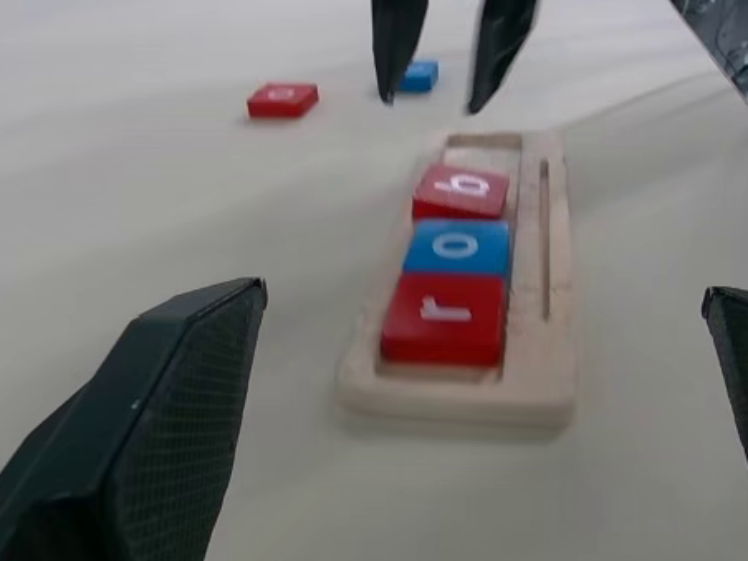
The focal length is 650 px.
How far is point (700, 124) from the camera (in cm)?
30.4
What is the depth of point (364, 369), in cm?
15.9
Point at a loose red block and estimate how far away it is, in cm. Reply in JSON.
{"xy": [283, 98], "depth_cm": 32.7}
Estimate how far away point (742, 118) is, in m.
0.313
